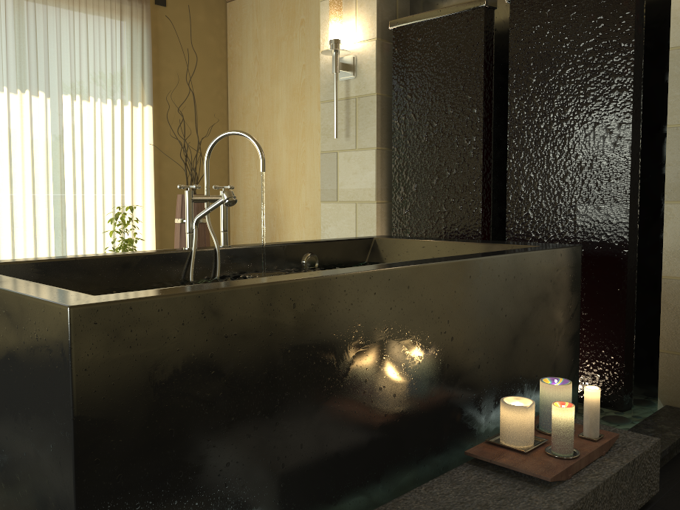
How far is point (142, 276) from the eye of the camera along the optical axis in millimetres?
2342

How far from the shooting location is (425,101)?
353cm

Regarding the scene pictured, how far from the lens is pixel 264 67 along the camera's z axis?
4.90 meters

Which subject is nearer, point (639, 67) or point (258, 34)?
point (639, 67)

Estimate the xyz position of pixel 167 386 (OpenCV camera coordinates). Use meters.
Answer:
(-0.35, 0.27, 1.33)

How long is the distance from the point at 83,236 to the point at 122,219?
2.05 feet

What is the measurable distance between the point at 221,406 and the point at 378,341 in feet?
1.73

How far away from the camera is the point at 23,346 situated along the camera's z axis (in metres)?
1.34

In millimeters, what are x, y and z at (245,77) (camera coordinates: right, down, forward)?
(-736, -1379, 5065)

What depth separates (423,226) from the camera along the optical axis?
3.59 m

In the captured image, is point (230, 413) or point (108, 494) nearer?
point (108, 494)

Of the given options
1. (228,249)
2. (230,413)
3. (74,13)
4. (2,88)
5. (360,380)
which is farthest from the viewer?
(74,13)

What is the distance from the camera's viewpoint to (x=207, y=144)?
5123mm

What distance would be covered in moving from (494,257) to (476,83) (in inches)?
55.5

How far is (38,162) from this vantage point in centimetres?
415

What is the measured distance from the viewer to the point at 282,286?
1534 mm

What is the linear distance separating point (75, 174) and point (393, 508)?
3.53m

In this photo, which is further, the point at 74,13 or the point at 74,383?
the point at 74,13

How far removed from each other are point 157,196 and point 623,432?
3.68 m

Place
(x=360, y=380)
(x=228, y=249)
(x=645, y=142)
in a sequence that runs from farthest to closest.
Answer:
1. (x=645, y=142)
2. (x=228, y=249)
3. (x=360, y=380)

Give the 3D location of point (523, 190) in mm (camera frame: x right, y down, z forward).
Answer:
(881, -309, 3166)

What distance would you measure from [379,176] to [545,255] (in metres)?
1.51

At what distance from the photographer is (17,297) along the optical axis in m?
1.34
